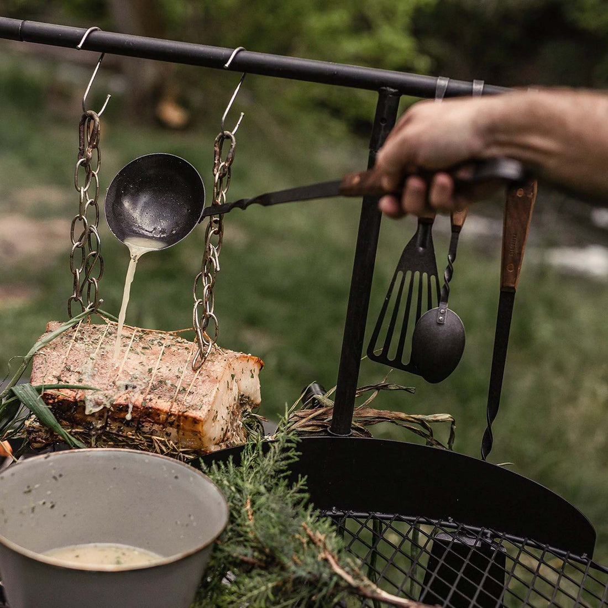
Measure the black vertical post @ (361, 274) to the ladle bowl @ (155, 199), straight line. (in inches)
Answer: Approximately 9.6 in
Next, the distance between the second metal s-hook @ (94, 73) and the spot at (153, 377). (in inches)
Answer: Approximately 12.7 in
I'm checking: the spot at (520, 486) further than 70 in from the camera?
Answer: No
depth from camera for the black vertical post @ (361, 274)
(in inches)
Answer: Approximately 45.0 in
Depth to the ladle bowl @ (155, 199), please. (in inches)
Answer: Approximately 47.4 in
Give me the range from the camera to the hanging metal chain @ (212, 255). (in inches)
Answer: Approximately 45.1 in
